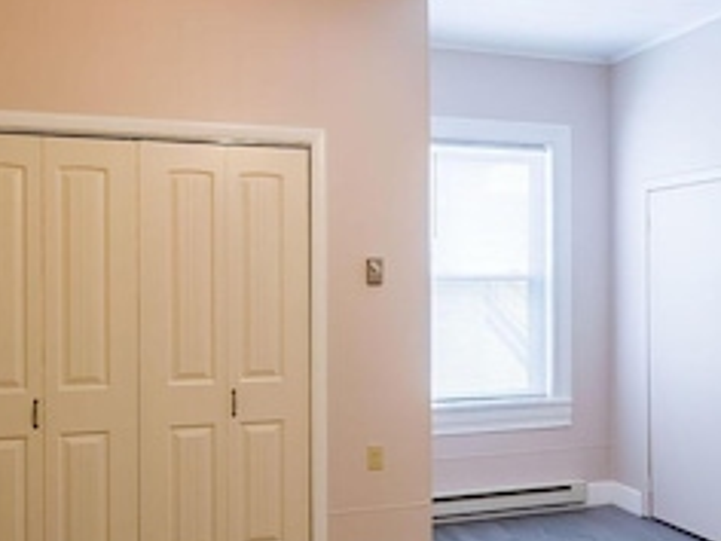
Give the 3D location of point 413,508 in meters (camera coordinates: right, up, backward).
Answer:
(0.26, -1.18, -3.75)

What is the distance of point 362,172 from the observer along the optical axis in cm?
373

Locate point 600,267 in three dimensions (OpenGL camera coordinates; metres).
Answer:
(1.58, 0.02, -5.09)

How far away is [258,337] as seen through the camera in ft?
11.7

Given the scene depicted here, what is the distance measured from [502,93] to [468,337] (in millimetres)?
1574

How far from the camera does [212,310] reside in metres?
3.50

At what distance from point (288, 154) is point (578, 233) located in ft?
7.51

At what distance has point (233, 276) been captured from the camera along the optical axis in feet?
11.6

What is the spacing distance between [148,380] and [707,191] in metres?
3.18

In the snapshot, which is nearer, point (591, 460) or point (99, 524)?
point (99, 524)

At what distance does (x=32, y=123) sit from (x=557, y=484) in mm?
3718

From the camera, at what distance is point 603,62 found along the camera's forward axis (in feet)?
16.8

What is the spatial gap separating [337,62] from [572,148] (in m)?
2.02

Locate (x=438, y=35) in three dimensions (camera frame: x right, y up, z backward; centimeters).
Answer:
(46, 141, -464)

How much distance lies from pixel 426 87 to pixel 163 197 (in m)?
1.41

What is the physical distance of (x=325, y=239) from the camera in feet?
12.0

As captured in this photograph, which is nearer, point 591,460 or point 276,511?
point 276,511

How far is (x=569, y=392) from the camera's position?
16.3 ft

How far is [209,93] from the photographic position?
3486 mm

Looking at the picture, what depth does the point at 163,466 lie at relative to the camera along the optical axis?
338cm

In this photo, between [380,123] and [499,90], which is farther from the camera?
[499,90]
